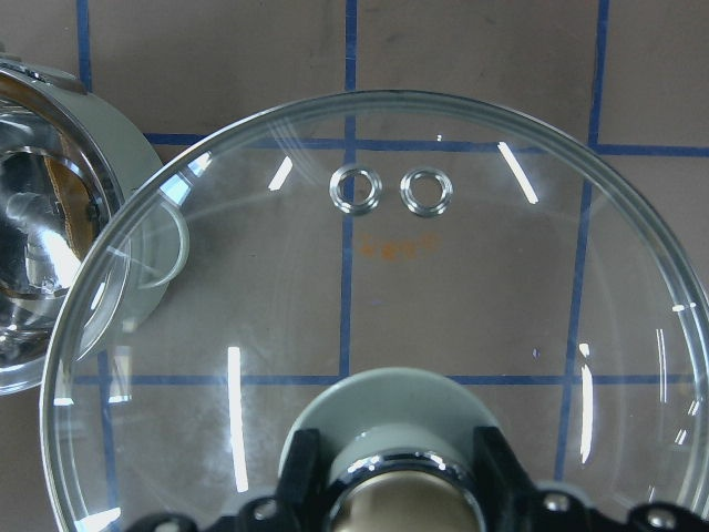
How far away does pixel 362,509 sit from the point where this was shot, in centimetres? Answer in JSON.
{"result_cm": 12.2}
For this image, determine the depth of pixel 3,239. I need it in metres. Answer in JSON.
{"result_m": 0.422}
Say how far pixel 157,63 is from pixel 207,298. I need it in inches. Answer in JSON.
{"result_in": 8.7}
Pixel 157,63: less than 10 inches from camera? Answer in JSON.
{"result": false}
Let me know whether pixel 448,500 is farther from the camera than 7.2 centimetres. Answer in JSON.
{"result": true}
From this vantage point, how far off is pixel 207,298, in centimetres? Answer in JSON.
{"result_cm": 45.5}
